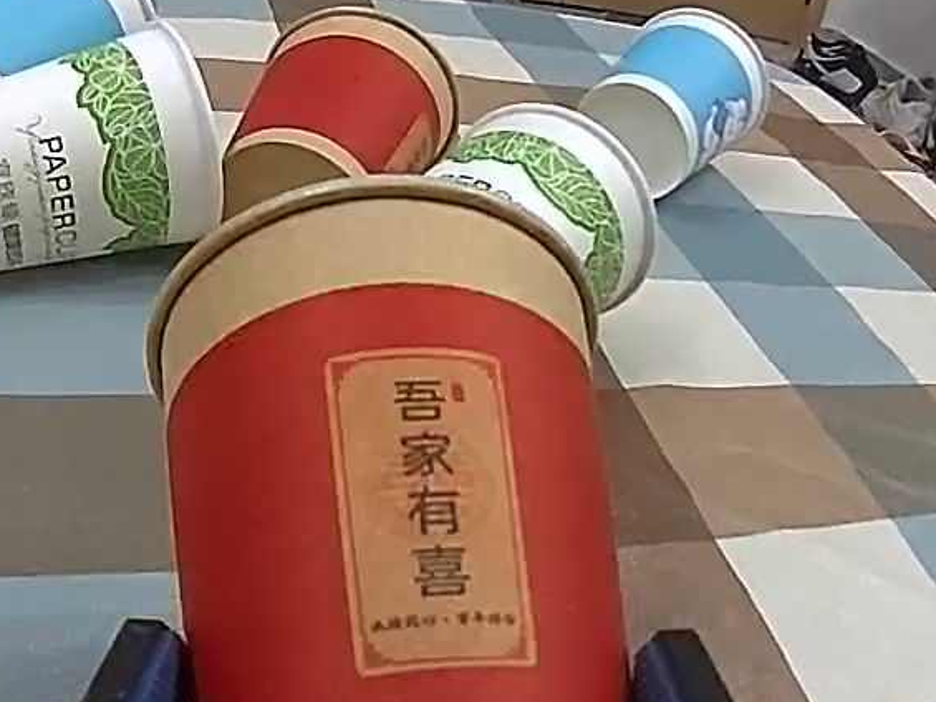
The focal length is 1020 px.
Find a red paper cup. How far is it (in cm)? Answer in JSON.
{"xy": [373, 355], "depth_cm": 12.5}
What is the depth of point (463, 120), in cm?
46.3
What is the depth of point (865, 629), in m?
0.244
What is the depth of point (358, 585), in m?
0.109
